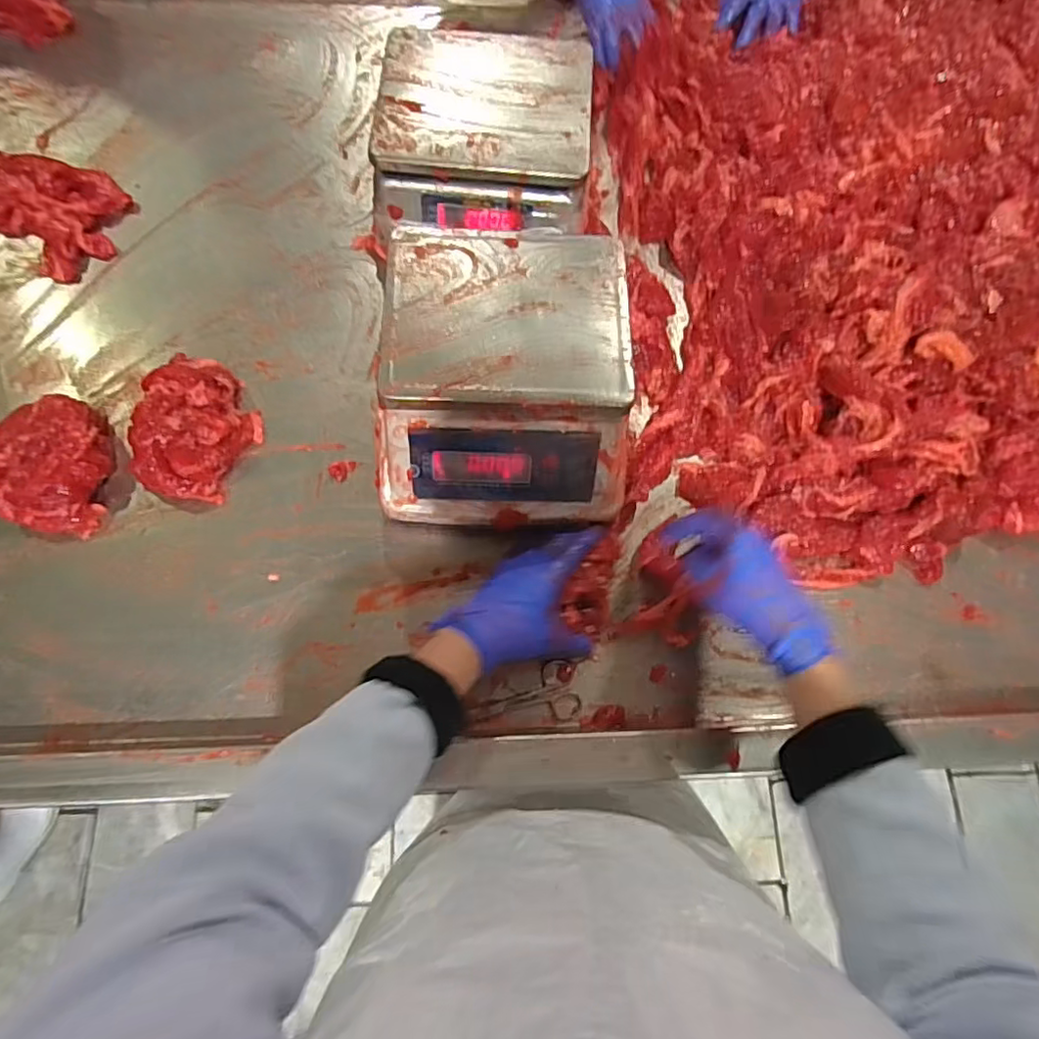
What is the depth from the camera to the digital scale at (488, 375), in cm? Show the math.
Edge pixels: (512, 232), (510, 526)
Physical size across the line of sight ≈ 27.4 cm
Apparent size = √((512 − 510)² + (526 − 232)²) = 294 px
Focal length ≈ 600 px
Distance = focal length × physical size ÷ apparent size = 600 × 27.4 ÷ 294 = 55.9 cm
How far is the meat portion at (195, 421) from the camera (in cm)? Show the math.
Edge pixels: (195, 358), (195, 505)
Physical size across the line of sight ≈ 14.6 cm
Apparent size = 505 − 358 = 147 px
Distance = focal length × physical size ÷ apparent size = 600 × 14.6 ÷ 147 = 59.6 cm
